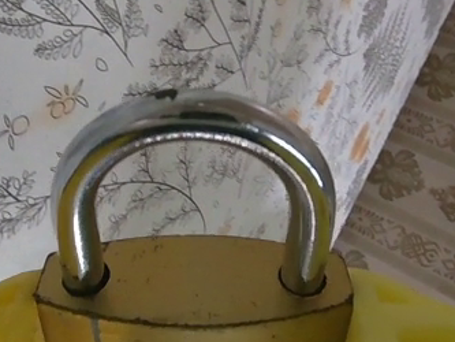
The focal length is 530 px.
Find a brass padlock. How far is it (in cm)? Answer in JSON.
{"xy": [182, 334], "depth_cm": 7.5}
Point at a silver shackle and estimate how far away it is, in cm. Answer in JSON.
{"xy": [170, 115], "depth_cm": 7.0}
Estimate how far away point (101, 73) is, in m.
0.16
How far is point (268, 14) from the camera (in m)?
0.24
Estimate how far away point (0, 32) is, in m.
0.12
